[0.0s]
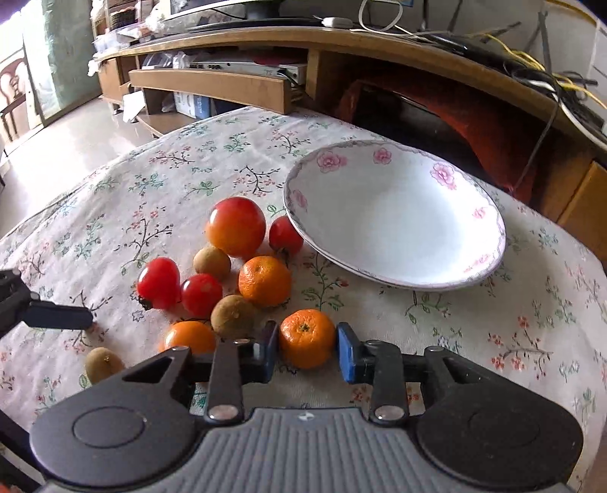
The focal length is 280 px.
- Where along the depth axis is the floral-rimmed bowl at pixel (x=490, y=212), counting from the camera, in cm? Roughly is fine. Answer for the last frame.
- Roughly 20cm.
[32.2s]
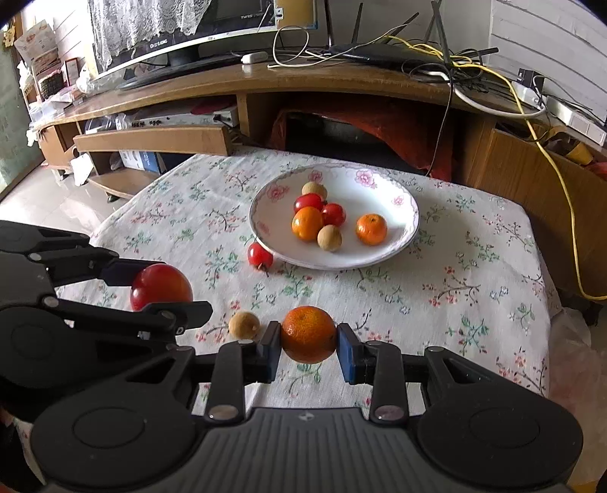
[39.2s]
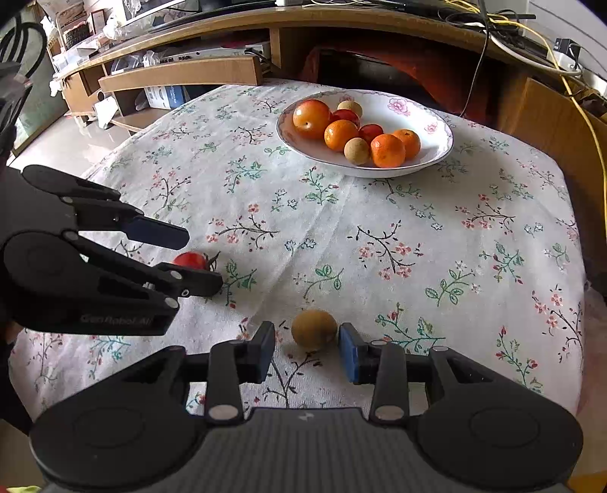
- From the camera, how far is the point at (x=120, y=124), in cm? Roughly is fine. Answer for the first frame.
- The point at (x=120, y=124) sits about 125cm away.
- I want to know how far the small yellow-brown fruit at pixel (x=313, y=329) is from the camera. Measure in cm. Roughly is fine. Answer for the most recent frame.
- Maybe 14cm.
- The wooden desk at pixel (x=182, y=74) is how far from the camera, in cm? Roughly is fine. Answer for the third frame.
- About 46cm.
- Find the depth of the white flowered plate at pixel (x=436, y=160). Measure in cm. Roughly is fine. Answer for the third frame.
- Approximately 21cm.
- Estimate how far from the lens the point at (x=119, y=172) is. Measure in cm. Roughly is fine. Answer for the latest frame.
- Estimated at 28cm.
